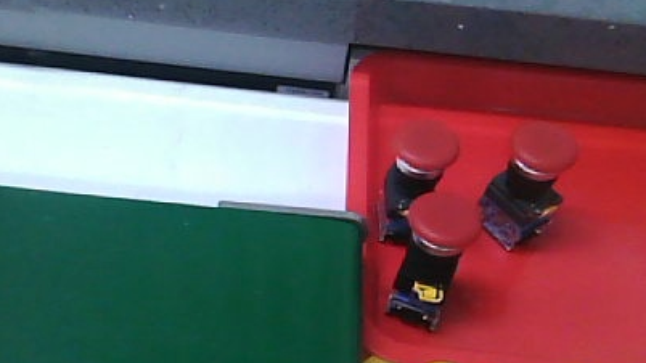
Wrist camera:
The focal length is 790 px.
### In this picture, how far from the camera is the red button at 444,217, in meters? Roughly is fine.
around 0.41 meters

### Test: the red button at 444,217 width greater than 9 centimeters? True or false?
false

